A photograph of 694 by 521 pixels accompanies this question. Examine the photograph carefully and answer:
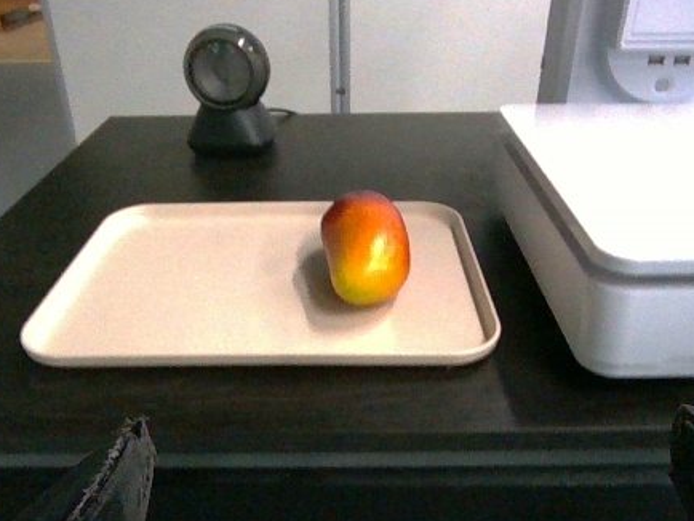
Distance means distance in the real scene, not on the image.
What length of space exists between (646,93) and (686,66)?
0.041 m

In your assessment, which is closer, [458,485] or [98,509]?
[98,509]

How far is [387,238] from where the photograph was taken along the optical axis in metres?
0.428

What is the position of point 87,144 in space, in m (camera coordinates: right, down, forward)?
(-0.306, -0.137, 0.762)

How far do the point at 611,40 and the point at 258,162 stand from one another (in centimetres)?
36.9

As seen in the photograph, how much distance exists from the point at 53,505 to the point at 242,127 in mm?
665

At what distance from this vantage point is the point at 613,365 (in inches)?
13.73

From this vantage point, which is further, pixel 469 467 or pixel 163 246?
pixel 163 246

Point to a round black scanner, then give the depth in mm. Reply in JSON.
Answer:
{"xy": [226, 87], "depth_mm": 706}

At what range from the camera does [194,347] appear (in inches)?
16.07

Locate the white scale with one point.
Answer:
[688, 206]

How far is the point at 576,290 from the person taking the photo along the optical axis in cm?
36.1

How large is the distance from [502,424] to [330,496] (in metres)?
0.103

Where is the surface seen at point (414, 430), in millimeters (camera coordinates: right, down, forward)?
(37, 93, 347)

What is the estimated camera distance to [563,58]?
64.0 centimetres

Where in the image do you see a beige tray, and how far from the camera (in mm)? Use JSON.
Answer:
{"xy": [192, 302], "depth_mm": 453}

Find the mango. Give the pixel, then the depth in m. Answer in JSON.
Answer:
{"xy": [366, 248], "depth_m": 0.421}

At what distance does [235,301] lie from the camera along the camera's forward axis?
45.4cm

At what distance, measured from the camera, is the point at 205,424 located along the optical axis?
1.159ft

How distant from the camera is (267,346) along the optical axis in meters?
0.408

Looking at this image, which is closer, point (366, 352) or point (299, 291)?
point (366, 352)
